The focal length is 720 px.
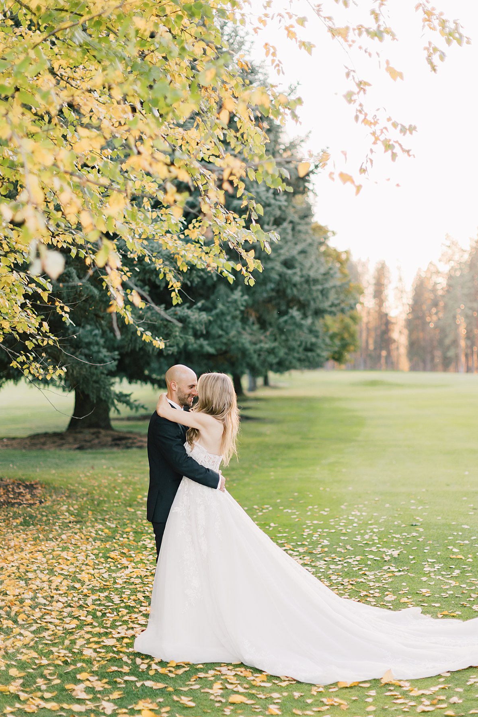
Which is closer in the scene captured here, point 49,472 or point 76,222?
point 76,222

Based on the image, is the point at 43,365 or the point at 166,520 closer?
the point at 166,520

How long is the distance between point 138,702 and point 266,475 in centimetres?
1182

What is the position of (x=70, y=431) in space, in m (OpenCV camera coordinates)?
(-5.51, 2.39, 23.60)

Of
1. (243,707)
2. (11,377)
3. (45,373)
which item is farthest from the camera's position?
(11,377)

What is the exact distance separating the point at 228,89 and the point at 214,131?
0.35 m

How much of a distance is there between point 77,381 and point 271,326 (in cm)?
1152

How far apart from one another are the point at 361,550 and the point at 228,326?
13112mm

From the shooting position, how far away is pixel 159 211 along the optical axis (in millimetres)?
5861

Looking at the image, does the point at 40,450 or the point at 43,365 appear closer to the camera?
the point at 43,365

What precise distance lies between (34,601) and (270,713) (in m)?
3.67

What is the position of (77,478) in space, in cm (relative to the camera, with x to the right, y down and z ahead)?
(-360, 268, 1603)

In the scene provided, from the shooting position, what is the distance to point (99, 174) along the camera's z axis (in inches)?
297

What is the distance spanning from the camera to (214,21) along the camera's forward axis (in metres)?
6.05

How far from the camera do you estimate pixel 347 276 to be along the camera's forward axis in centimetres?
5862

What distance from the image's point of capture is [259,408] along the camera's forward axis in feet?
120

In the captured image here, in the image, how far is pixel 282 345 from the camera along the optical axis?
26.4 metres

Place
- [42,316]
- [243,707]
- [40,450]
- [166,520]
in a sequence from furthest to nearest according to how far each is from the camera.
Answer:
[40,450] → [42,316] → [166,520] → [243,707]

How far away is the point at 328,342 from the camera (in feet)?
98.0

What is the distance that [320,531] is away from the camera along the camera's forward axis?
1121 centimetres

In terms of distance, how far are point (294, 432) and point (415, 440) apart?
4.69m

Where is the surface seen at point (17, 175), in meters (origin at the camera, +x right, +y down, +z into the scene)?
(-1.62, -1.34, 5.23)

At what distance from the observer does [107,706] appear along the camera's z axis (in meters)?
5.17
